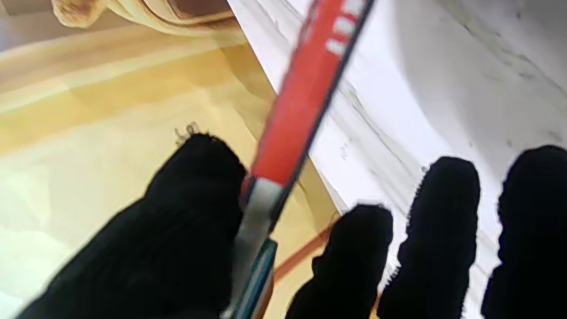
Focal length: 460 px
I'd like to know the distance between the point at <17, 23> and the point at <50, 136>. Report lengths in cm. 12.4
Which is farther from the spot the photo was taken from, the point at <327, 181> or the point at <456, 135>? point at <327, 181>
Is the point at <444, 14> in front of the point at <50, 136>, as seen from the camera? (Y/N) Y.
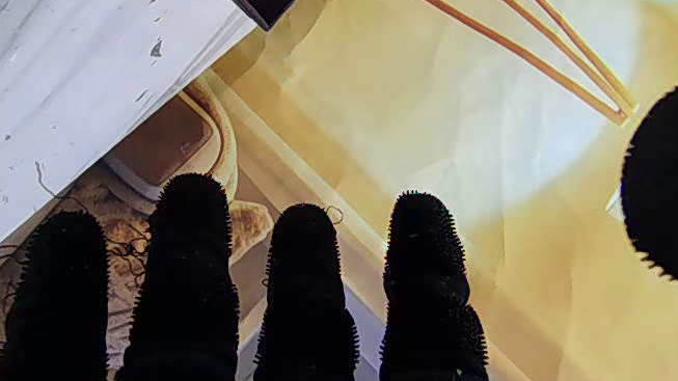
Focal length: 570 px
I'd like to know the distance between the point at <151, 28> and the point at <30, 109>. Report lengths in cm. 8.7
Which is farther from the spot the photo was taken from, the point at <151, 28> or the point at <454, 45>? point at <454, 45>
Is the point at <566, 65> in front of the point at <319, 110>, as seen from the camera? (Y/N) N.
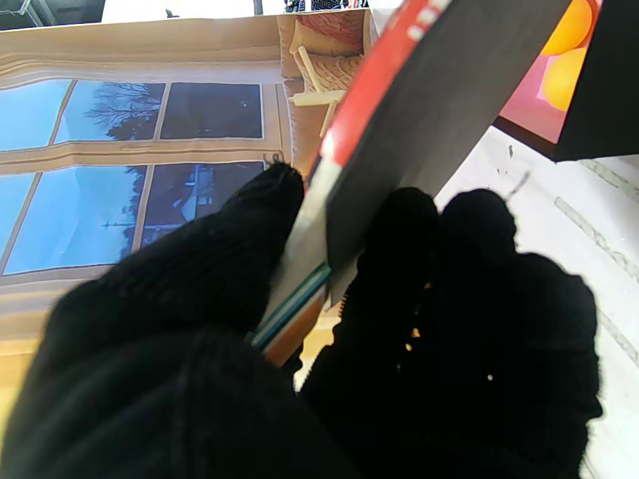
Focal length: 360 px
I'd like to know the distance between the point at <105, 94> and the point at <238, 56>. Report lengths in cm. 35.6
Which is farther from the spot the photo was taken from, the point at <169, 294> or the point at <50, 151>? point at <50, 151>
Is the point at <105, 94> in front of the point at <238, 56>, as seen from the camera? (Y/N) Y.
